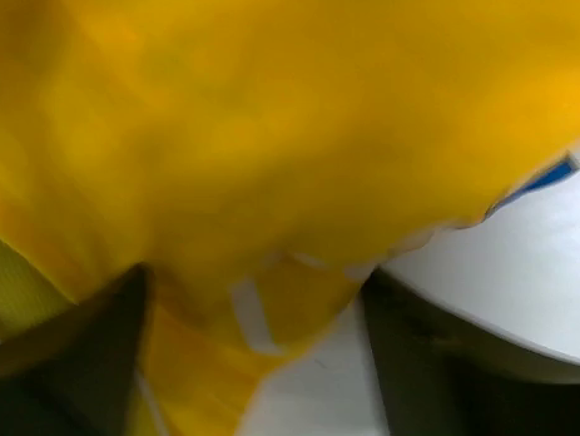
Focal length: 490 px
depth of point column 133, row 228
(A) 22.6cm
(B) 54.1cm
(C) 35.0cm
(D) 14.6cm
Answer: D
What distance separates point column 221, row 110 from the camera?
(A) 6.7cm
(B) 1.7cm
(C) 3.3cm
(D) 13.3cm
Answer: D
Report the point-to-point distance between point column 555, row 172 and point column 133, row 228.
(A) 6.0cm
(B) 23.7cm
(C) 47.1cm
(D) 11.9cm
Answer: D
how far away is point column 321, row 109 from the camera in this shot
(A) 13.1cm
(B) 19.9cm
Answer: A
